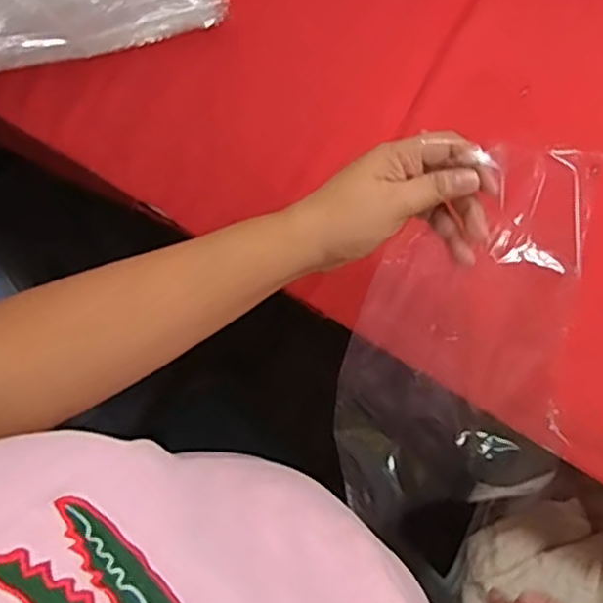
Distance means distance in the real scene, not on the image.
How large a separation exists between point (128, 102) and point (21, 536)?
1.553 ft

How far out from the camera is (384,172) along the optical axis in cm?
41.6

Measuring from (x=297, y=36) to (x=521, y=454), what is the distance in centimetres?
45.6

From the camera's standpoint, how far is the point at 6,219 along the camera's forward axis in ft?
3.874

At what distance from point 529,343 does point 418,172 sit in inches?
8.41

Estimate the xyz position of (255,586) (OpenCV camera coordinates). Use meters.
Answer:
(-0.018, 0.123, 0.305)

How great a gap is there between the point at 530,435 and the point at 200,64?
47.2 centimetres

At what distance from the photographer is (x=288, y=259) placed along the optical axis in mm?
421

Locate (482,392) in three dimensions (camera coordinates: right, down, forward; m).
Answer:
(0.160, 0.078, 0.555)

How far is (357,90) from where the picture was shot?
611mm

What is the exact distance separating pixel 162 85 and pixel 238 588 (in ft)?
1.584

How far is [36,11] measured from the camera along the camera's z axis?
0.634 m

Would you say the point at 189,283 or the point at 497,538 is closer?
the point at 189,283

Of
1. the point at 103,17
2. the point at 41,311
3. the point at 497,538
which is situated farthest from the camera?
the point at 497,538

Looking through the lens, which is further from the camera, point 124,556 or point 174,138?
point 174,138

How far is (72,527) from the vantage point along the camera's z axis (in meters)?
0.264

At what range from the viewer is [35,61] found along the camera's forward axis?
0.612 metres

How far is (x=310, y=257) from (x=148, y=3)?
1.228ft

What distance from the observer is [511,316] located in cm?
51.9

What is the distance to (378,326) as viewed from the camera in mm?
527

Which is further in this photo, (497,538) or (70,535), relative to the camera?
(497,538)

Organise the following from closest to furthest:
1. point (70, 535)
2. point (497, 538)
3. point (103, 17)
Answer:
point (70, 535) → point (103, 17) → point (497, 538)

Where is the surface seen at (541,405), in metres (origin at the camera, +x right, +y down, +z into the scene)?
(0.221, 0.094, 0.576)
